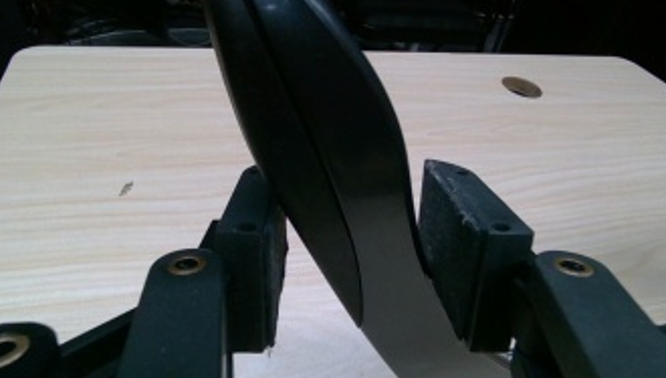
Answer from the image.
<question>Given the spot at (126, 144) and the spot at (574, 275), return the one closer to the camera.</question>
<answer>When the spot at (126, 144) and the spot at (574, 275) are compared by distance to the camera, the closer is the spot at (574, 275).</answer>
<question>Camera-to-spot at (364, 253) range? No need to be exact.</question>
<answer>From the lens, the spot at (364, 253) is about 4 inches away.</answer>
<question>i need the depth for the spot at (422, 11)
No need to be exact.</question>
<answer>The camera sees the spot at (422, 11) at a depth of 50 inches.</answer>
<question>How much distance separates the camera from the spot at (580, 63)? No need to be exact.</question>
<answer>Along the camera's viewing axis, the spot at (580, 63) is 25 inches out.</answer>
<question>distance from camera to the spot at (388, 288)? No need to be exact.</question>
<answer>Relative to the camera, the spot at (388, 288) sits at a depth of 4 inches.</answer>
